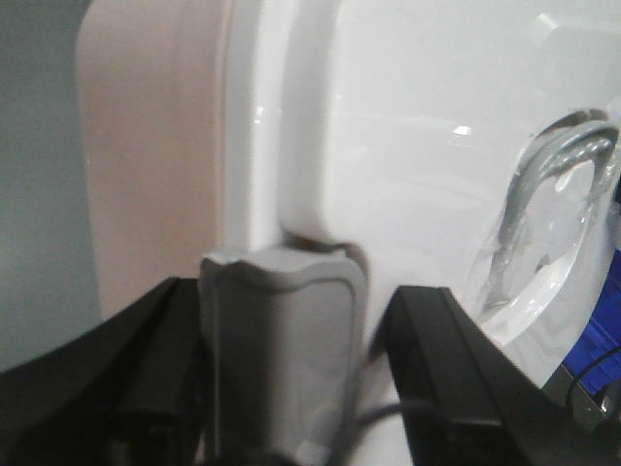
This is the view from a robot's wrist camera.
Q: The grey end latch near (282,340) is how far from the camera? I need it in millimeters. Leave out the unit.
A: 87
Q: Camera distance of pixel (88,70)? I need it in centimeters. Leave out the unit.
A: 11.2
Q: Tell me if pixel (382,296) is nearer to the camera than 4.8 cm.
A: no
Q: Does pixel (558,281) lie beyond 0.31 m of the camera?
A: no
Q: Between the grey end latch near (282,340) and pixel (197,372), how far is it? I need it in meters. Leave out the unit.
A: 0.017
